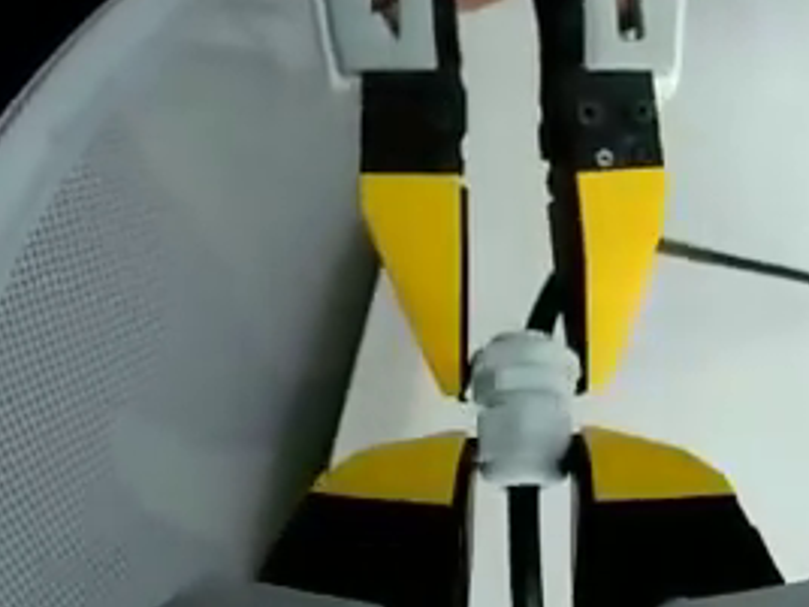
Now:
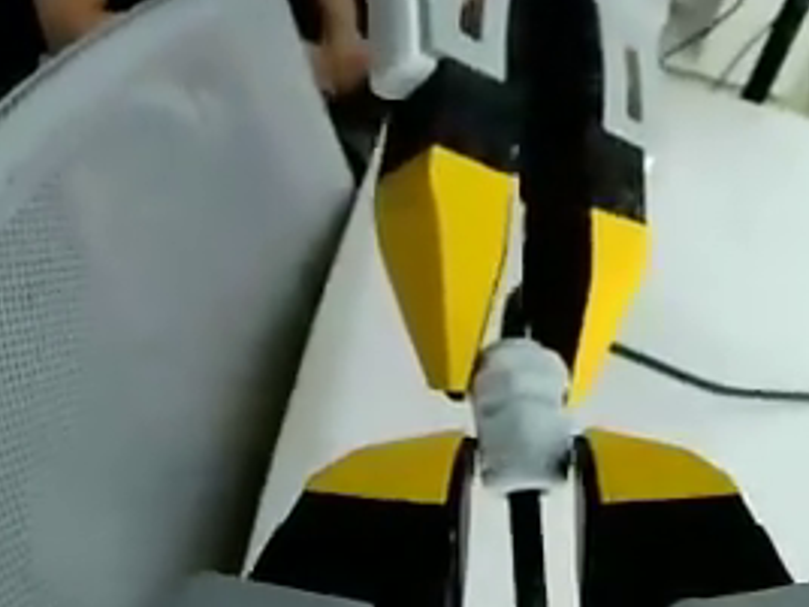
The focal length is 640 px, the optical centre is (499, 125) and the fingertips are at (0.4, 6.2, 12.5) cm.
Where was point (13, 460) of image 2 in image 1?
[89, 409]
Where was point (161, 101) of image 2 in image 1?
[207, 36]
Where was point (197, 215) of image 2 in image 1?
[260, 146]
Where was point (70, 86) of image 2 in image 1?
[106, 43]
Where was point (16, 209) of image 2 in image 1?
[68, 168]
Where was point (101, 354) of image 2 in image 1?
[173, 296]
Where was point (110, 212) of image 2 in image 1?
[169, 153]
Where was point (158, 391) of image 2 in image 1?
[243, 321]
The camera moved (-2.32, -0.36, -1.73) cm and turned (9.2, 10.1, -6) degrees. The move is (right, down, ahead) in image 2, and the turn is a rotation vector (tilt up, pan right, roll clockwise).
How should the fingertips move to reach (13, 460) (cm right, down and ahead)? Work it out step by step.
In image 1: (89, 409)
Lens distortion: too large to triangulate
Depth ≈ 16.5 cm
Right of the camera ≈ -18.5 cm
Down from the camera ≈ 12.8 cm
From the fingertips = (right, down, depth) - fingertips = (-18.5, 12.8, 16.5) - (0.4, 6.2, 12.5) = (-18.9, 6.6, 4.0) cm
Would closing now pinch that exact spot? no
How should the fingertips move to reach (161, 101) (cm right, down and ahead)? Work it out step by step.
In image 1: (207, 36)
Lens distortion: too large to triangulate
Depth ≈ 27.4 cm
Right of the camera ≈ -16.1 cm
Down from the camera ≈ -1.2 cm
From the fingertips = (right, down, depth) - fingertips = (-16.1, -1.2, 27.4) - (0.4, 6.2, 12.5) = (-16.5, -7.4, 14.9) cm
Would closing now pinch that exact spot? no
